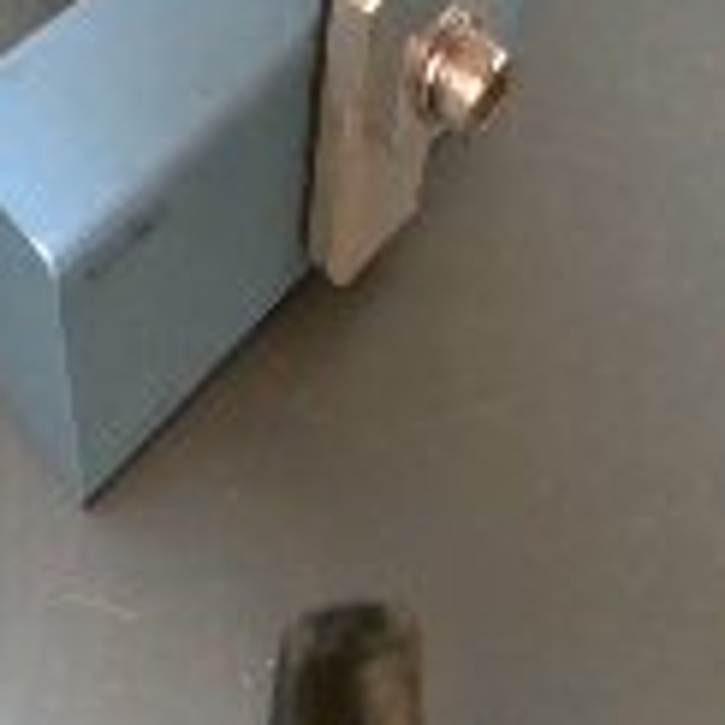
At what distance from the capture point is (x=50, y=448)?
12.8cm

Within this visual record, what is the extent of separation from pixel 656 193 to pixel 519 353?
0.04m

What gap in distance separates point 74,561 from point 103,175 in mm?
41

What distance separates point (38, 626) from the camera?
0.12m

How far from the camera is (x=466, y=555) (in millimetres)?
133

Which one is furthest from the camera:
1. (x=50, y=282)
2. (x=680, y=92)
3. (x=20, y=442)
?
(x=680, y=92)

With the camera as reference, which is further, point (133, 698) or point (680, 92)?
point (680, 92)

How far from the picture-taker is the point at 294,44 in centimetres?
12.4

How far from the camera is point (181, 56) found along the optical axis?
119 millimetres

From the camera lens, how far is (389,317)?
0.15 m

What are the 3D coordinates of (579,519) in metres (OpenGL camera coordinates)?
(0.030, -0.017, -0.138)

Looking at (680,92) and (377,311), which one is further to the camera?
(680,92)

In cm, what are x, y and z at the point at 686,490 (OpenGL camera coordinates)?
(4.6, -1.4, -14.3)

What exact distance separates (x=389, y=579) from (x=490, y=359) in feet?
0.11

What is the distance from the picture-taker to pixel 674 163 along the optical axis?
0.17 m

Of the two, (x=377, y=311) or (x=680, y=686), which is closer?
(x=680, y=686)

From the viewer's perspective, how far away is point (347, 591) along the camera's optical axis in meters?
0.13

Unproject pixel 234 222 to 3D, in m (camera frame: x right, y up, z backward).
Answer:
(-0.018, 0.015, -0.130)

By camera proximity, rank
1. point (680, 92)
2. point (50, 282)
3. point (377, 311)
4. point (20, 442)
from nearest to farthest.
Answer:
point (50, 282)
point (20, 442)
point (377, 311)
point (680, 92)

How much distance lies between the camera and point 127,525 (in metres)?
0.13

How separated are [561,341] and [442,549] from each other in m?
0.04

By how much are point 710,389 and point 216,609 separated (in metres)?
0.08
